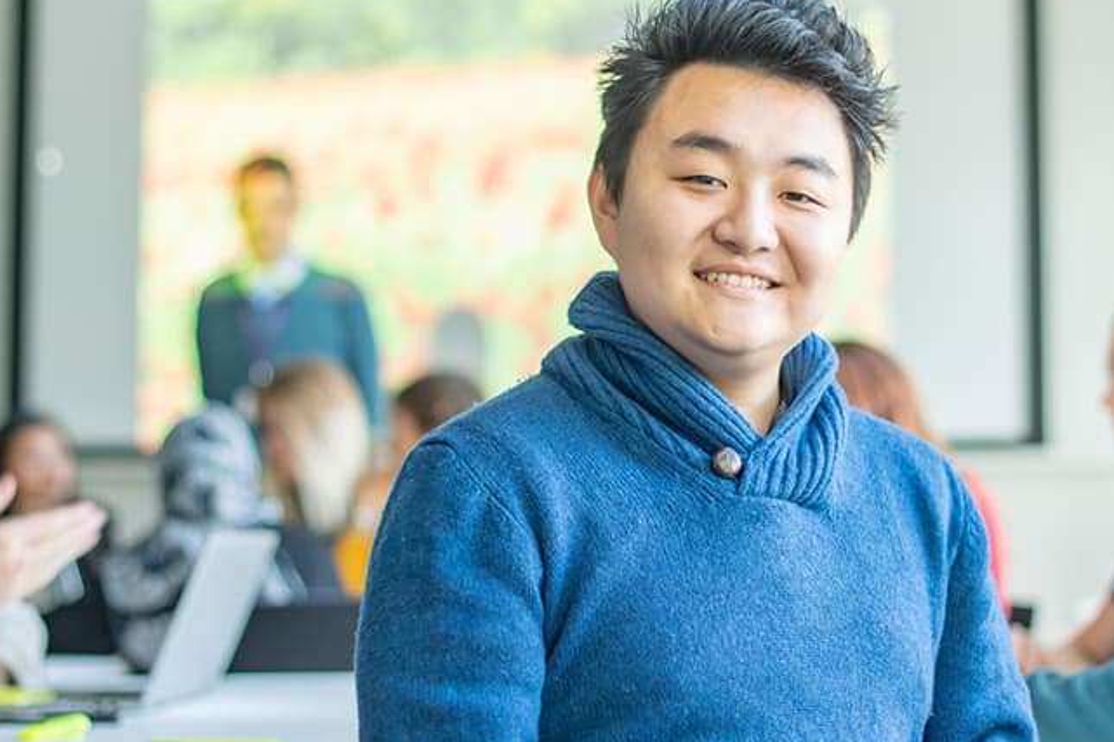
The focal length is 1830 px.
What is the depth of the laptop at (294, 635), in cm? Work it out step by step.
Edges: (240, 639), (356, 638)
True size ≈ 16.4 cm
Size in pixels = √((356 - 240)² + (639 - 638)²) = 116 px
Depth = focal length · true size / size in pixels = 1830 · 16.4 / 116 = 258.7 cm
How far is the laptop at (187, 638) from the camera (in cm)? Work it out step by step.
Edges: (103, 701), (274, 532)
True size ≈ 30.1 cm
Size in pixels = √((274 - 103)² + (701 - 532)²) = 240 px
Depth = focal length · true size / size in pixels = 1830 · 30.1 / 240 = 229.5 cm
